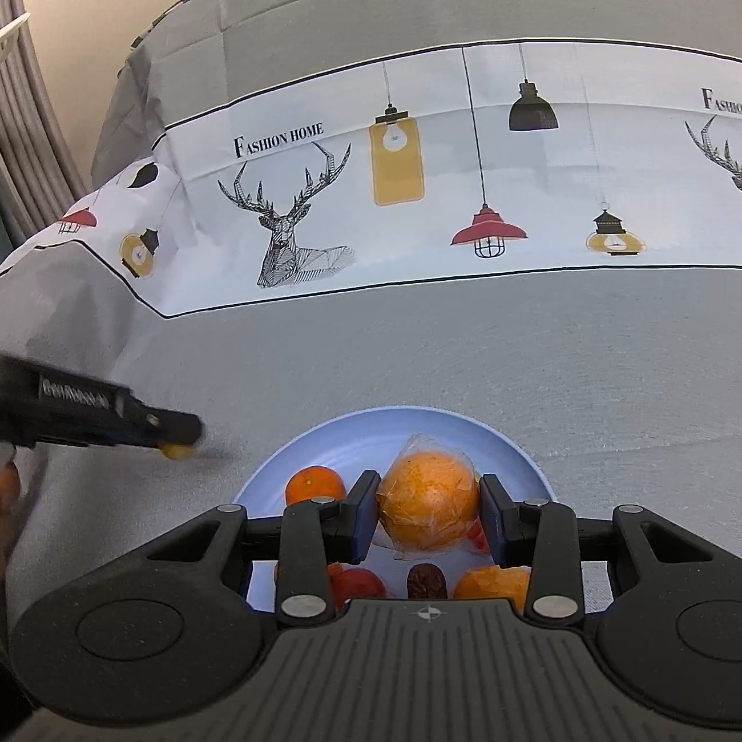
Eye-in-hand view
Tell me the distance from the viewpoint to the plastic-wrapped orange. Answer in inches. 5.0
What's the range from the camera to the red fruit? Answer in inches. 7.6
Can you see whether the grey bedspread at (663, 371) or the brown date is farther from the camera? grey bedspread
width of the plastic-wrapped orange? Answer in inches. 1.3
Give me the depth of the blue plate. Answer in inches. 11.0
